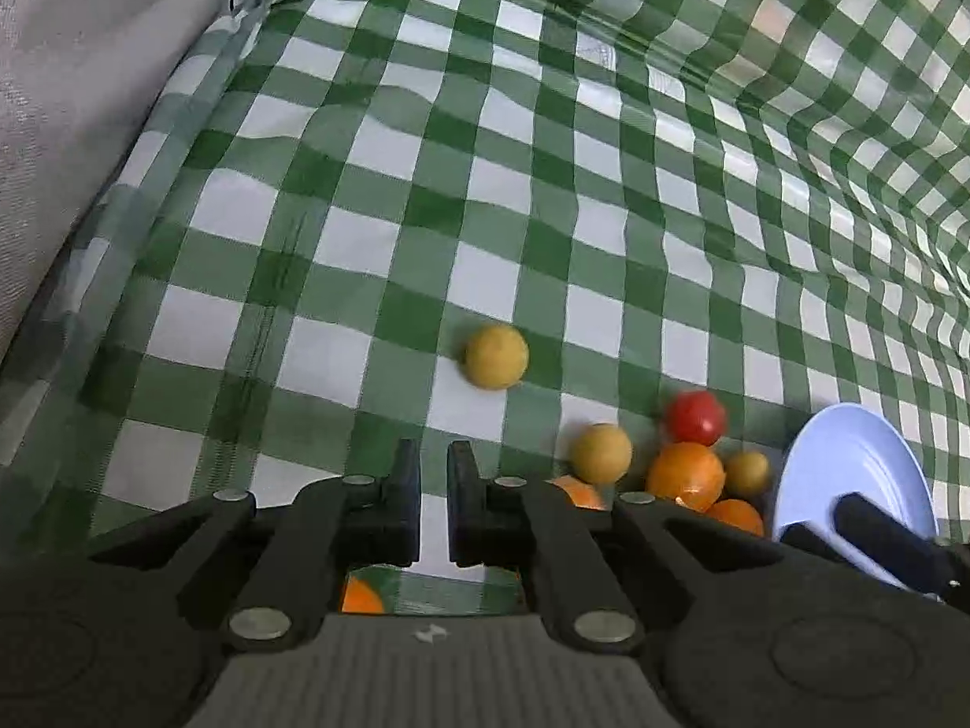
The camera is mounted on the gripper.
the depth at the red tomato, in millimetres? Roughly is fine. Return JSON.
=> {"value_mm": 263}
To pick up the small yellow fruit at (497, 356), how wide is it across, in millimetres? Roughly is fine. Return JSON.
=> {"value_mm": 27}
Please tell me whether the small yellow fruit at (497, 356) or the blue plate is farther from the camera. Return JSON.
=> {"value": "blue plate"}
